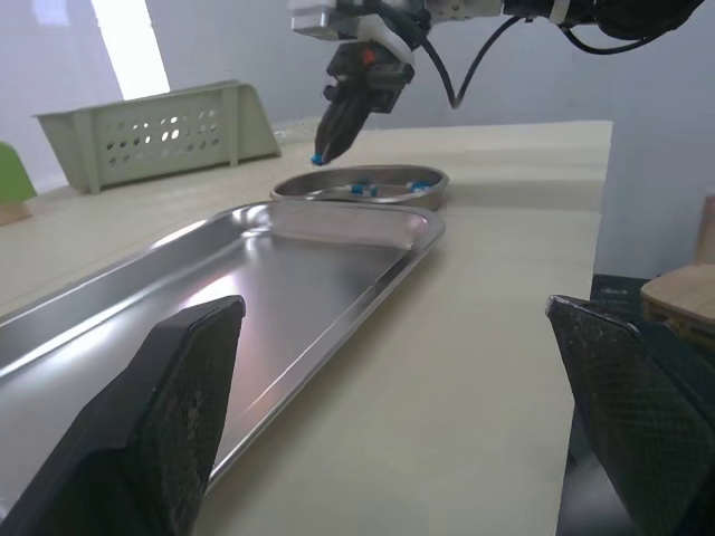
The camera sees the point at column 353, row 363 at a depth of 21.4cm.
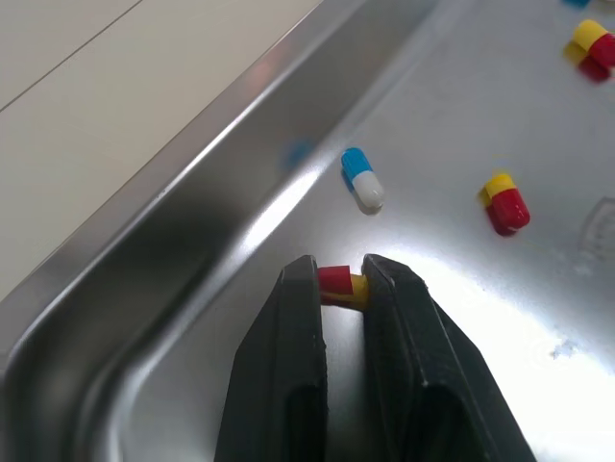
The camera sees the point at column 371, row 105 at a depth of 13.6cm.
